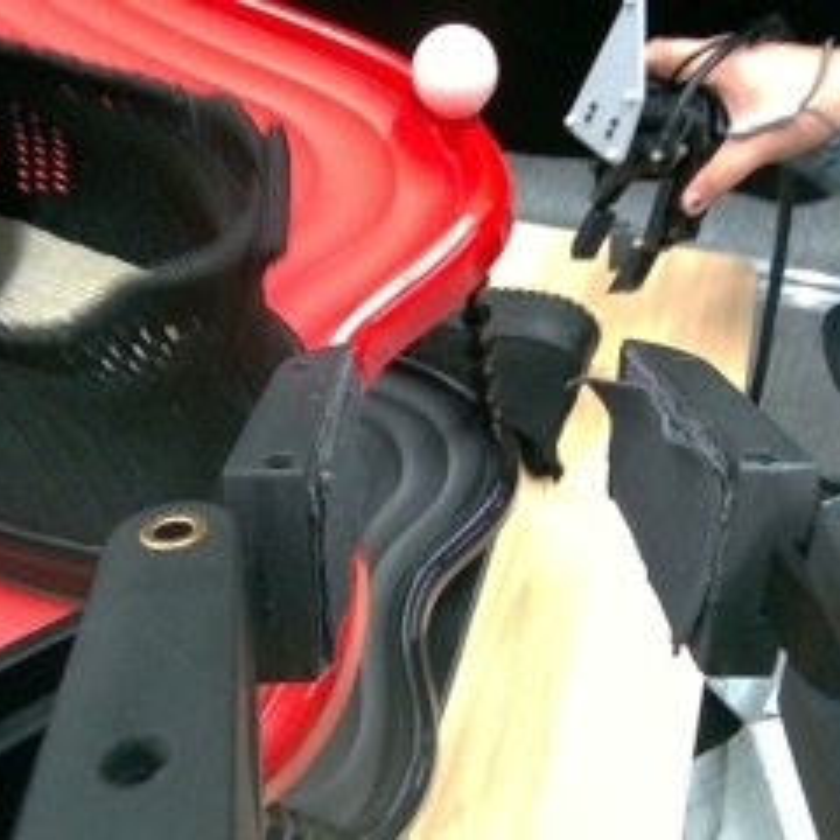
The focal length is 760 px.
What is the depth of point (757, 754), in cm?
43.5
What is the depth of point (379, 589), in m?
0.413
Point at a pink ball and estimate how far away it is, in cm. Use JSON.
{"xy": [456, 68], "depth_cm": 27.1}
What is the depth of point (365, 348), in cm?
24.8
